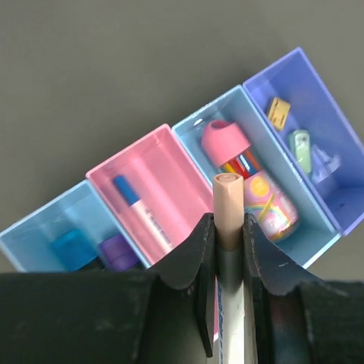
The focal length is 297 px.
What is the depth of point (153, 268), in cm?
8.3
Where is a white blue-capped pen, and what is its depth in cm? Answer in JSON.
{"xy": [140, 211], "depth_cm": 28.8}
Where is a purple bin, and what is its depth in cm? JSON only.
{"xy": [345, 174], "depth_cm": 33.7}
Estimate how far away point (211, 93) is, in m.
0.327
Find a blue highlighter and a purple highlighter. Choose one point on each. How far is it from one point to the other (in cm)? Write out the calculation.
Blue highlighter: pixel (71, 246), depth ≈ 26.6 cm
Purple highlighter: pixel (117, 250), depth ≈ 27.5 cm
Offset across the image ≈ 4.0 cm
Depth offset = 27.5 − 26.6 = 0.9 cm
Total distance = √(offset across the image² + depth offset²) = √(4.0² + 0.9²) = 4.1 cm
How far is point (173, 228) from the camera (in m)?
0.304
